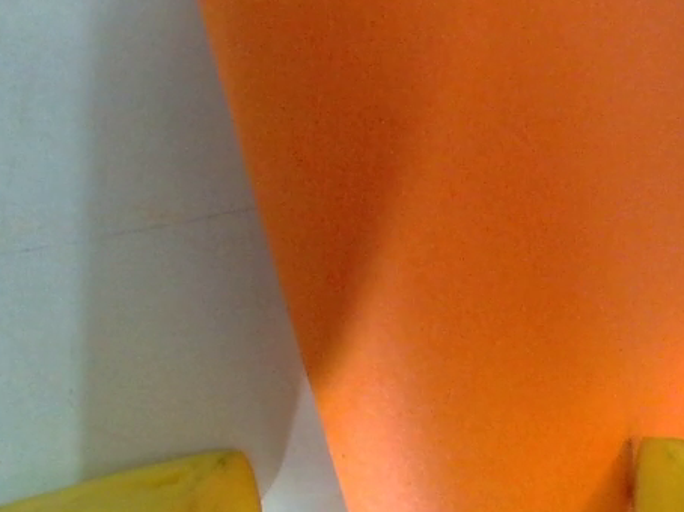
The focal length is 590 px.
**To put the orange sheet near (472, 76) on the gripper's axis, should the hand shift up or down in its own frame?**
Up.

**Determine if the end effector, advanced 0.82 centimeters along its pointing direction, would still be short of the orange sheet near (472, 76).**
Yes.

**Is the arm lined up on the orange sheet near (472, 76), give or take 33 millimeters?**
No.

